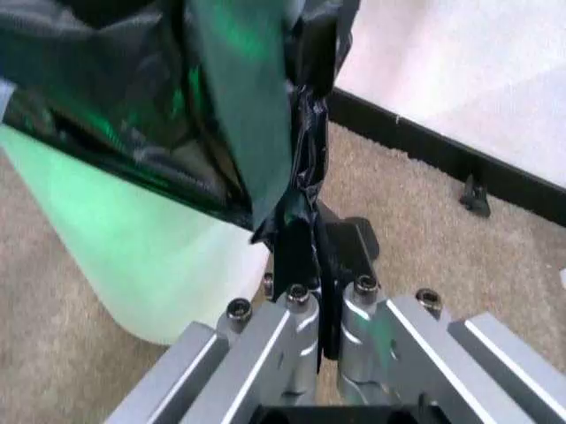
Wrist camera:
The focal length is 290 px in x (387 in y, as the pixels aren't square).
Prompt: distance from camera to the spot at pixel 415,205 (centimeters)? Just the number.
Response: 48

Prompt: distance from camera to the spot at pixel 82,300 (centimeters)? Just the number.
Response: 32

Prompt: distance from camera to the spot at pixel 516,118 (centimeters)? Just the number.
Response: 44

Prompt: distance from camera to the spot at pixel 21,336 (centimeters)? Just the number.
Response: 29

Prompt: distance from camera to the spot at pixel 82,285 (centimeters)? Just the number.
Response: 33

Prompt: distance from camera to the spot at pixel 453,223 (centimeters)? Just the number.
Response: 47

